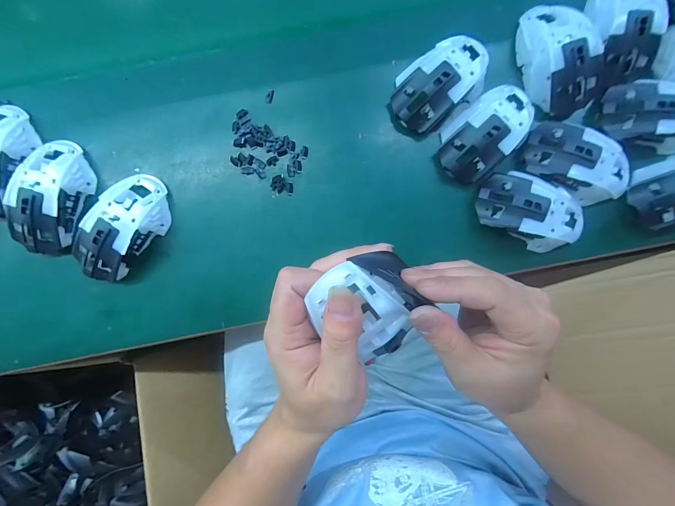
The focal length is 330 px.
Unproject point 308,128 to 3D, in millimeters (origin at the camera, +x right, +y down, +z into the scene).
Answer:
(-32, -135, 355)

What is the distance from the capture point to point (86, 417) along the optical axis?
0.530m

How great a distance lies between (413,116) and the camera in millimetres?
342

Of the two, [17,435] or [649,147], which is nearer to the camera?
[649,147]

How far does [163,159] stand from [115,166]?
0.050m

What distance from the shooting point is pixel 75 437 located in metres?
0.515

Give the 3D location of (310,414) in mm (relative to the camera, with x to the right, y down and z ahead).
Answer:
(-18, 105, 211)

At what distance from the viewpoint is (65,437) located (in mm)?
511

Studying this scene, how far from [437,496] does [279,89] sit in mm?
436

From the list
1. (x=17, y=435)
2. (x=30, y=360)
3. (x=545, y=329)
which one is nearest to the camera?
(x=545, y=329)

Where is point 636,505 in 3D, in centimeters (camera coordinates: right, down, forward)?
(24.0, 20.2, 26.2)

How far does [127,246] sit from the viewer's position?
1.055 feet

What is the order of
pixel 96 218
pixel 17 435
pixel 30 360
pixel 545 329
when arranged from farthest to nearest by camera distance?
1. pixel 17 435
2. pixel 30 360
3. pixel 96 218
4. pixel 545 329

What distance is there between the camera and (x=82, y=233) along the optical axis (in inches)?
12.66

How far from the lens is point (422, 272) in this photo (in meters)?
0.210

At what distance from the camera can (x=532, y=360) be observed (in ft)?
0.659

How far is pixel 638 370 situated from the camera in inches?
17.75

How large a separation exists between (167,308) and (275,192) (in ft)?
0.564

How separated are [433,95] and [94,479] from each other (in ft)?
2.380

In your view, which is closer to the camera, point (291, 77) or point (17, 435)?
point (291, 77)

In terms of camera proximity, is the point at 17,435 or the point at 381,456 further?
the point at 17,435

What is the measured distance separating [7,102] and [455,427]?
0.614 metres

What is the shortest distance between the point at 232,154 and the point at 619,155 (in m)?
0.398
